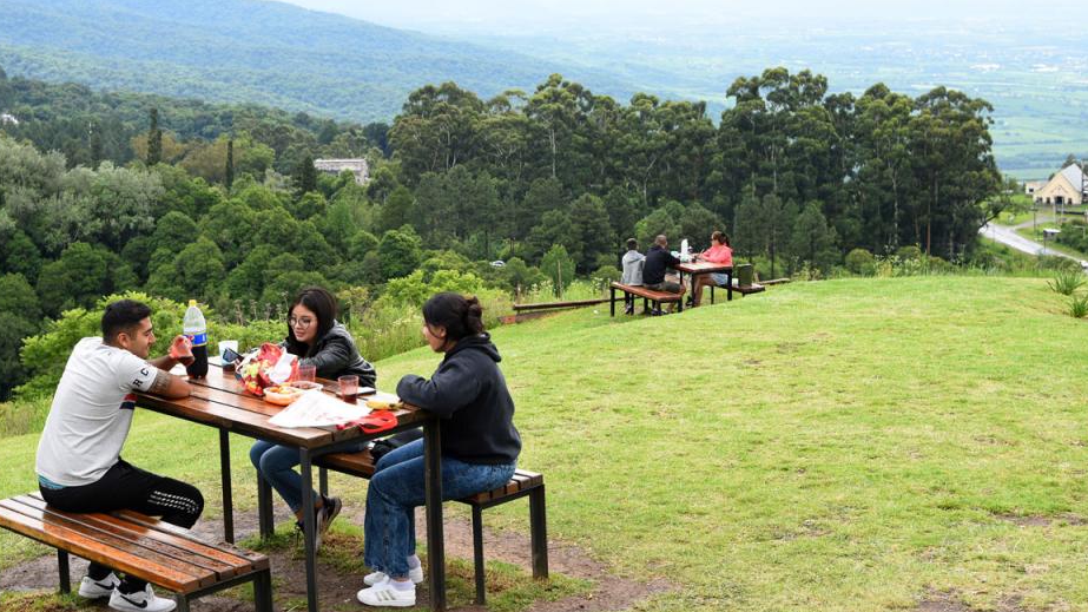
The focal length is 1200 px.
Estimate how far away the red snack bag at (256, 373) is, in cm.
562.5
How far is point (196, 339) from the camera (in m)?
5.887
